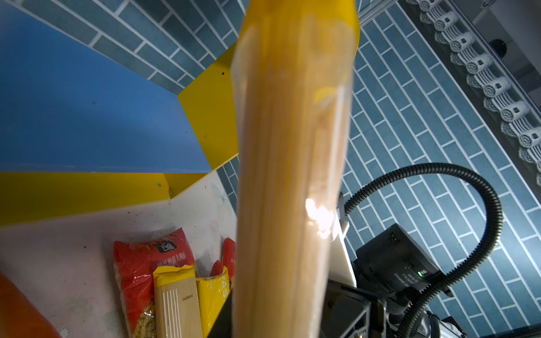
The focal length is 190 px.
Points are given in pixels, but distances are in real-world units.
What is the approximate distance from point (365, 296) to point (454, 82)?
74.5 cm

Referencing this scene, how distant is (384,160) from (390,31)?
40.0 cm

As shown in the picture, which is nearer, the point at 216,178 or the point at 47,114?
the point at 47,114

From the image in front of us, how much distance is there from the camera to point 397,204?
2.058ft

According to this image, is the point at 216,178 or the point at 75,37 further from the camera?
the point at 216,178

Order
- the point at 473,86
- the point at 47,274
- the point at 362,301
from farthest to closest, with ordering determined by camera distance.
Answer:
1. the point at 473,86
2. the point at 47,274
3. the point at 362,301

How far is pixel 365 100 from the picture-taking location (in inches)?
25.77

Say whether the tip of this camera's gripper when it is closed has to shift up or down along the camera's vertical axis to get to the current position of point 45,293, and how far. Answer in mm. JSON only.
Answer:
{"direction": "down", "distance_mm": 76}

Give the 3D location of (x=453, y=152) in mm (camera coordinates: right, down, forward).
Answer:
(577, -93, 575)

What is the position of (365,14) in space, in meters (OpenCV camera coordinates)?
(0.340, -0.528, 0.630)

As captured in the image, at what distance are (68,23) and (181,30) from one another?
0.19 metres

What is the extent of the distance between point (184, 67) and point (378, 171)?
0.67 metres

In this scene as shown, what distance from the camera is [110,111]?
275 mm

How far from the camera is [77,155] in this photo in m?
0.21

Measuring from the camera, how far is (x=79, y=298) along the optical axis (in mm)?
263

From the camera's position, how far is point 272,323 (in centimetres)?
5.9

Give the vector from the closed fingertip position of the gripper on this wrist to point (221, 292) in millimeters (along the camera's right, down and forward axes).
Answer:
(-87, 162, 307)

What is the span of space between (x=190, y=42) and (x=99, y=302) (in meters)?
0.51

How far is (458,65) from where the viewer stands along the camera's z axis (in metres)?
0.57

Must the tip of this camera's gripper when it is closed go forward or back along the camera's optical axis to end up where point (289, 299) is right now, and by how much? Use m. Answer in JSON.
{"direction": "back", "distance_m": 0.035}

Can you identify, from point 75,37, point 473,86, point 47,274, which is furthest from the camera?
point 473,86

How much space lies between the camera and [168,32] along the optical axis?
0.41 m

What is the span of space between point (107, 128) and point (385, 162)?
730 mm

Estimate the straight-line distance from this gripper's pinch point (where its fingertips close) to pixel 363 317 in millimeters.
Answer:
99

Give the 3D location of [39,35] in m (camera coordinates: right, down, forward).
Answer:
(-0.273, -0.173, 0.234)

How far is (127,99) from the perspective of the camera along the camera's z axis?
12.31 inches

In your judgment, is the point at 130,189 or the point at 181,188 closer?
the point at 130,189
